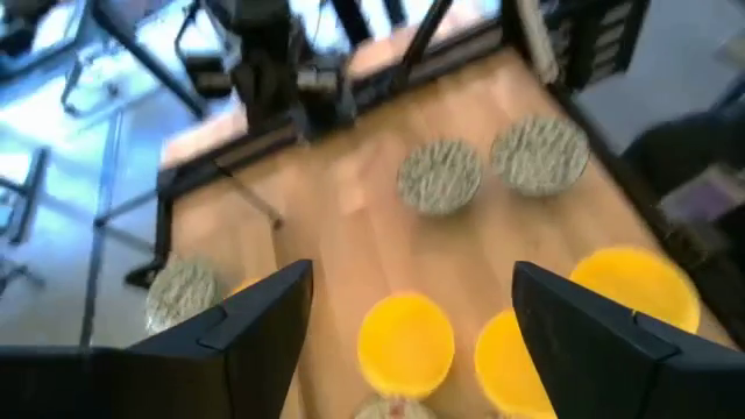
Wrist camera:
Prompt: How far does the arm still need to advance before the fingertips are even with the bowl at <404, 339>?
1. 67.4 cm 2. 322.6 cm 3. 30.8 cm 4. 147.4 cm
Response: 3

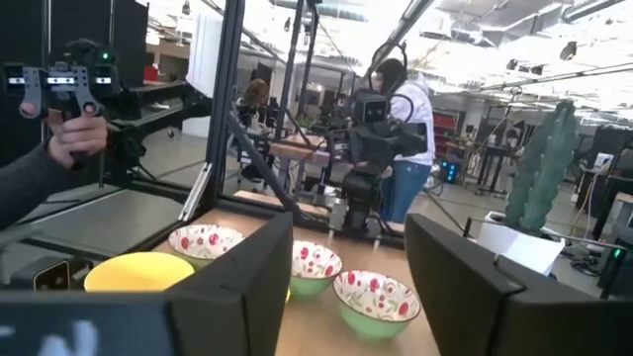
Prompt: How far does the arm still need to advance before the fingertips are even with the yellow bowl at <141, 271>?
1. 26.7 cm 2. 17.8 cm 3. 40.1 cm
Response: 1

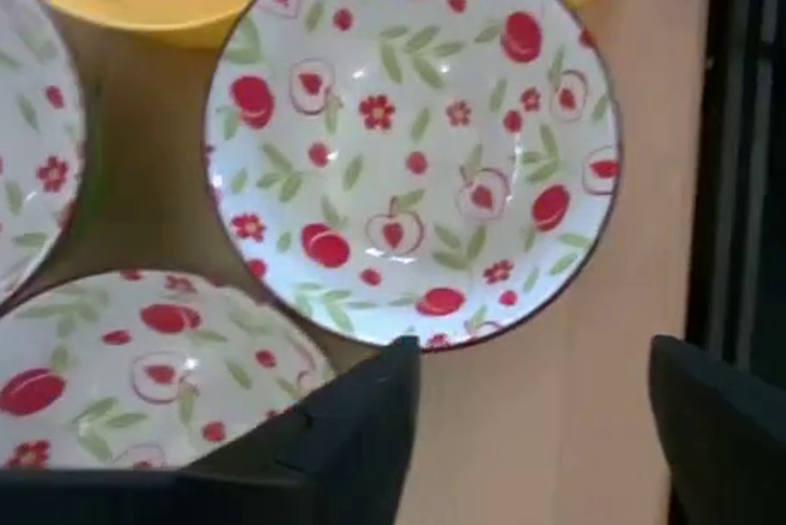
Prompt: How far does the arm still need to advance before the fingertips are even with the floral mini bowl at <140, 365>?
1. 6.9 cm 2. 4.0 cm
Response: 1

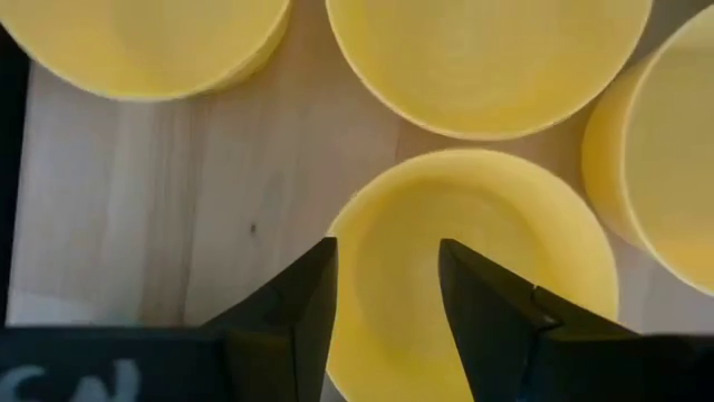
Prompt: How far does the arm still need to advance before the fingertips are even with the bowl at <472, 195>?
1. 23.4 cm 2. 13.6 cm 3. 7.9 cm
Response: 3

